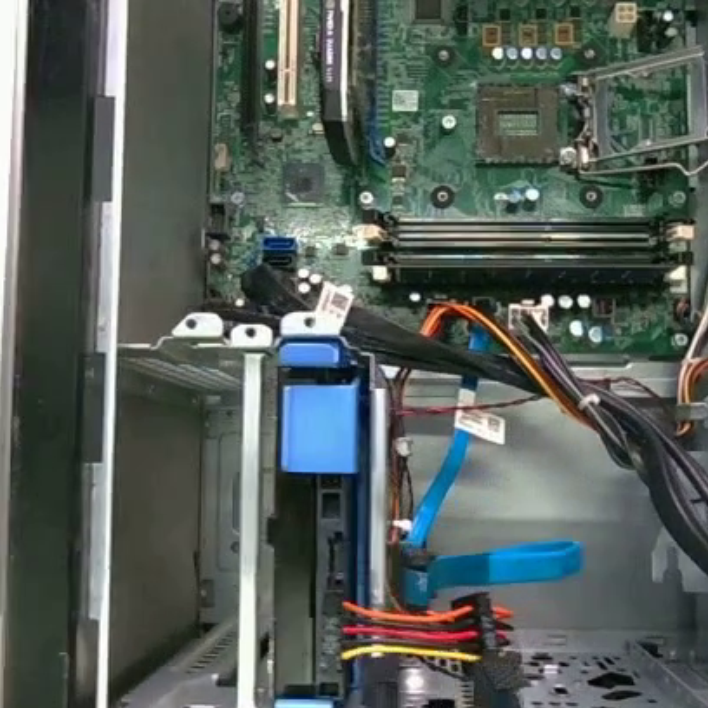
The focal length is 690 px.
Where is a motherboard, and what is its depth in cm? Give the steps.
Position in the image: (500, 155)
Edges: (212, 157), (694, 179)
Size in the image = sqrt((694 - 212)^2 + (179 - 157)^2) = 483 px
Real size: about 24.7 cm
Depth = focal length * real size / size in the image = 690 * 24.7 / 483 = 35.3 cm
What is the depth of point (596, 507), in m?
0.360
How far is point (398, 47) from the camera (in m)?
0.359
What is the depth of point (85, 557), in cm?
19.6
